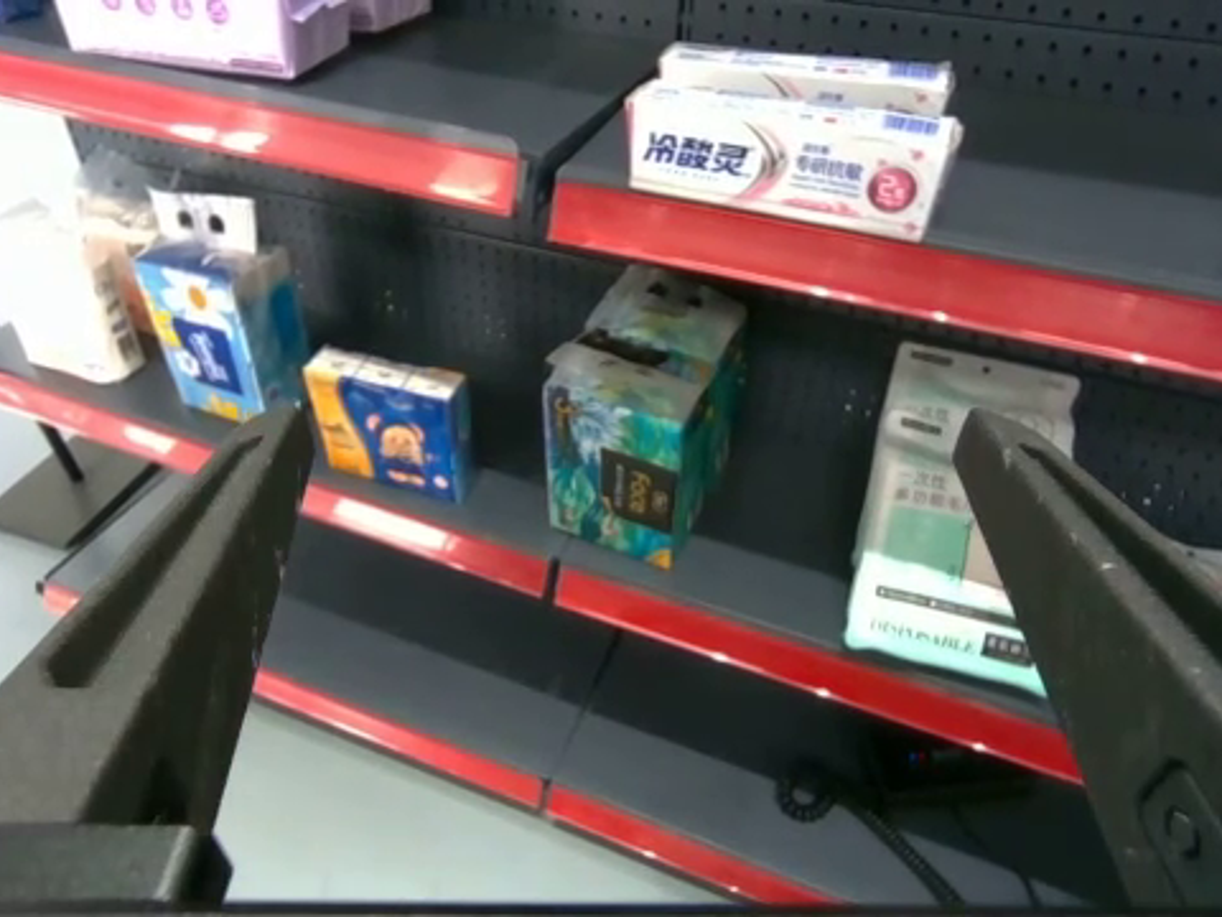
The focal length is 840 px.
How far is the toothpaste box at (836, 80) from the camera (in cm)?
53.8
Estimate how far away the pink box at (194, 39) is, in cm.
65.5
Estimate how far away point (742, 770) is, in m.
1.024
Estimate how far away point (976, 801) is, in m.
0.999
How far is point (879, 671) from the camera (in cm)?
71.9
